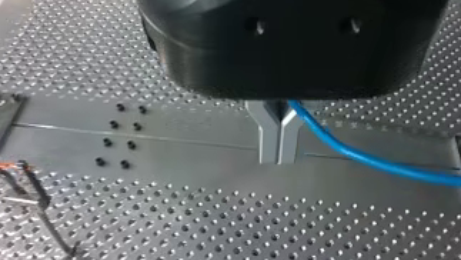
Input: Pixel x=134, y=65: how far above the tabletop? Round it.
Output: 0 centimetres
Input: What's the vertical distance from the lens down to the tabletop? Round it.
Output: 45 centimetres
